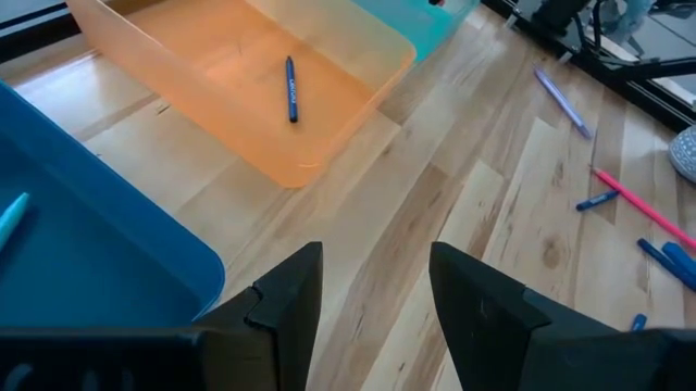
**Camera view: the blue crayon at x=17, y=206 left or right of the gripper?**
Pretty sure it's left.

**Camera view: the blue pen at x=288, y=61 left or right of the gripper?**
Pretty sure it's left.

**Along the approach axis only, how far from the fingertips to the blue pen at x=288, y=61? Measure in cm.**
About 30.0 centimeters, forward only.

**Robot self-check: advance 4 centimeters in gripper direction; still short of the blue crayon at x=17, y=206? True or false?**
True.

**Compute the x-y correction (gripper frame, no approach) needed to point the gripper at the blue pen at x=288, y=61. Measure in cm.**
To line the gripper up with the blue pen at x=288, y=61 in its own frame, it should move 7.6 centimeters to the left and 6.5 centimeters up.

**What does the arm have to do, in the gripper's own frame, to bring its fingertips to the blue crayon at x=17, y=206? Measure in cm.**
It's 22.0 centimeters to the left, 2.4 centimeters down and 10.7 centimeters forward.

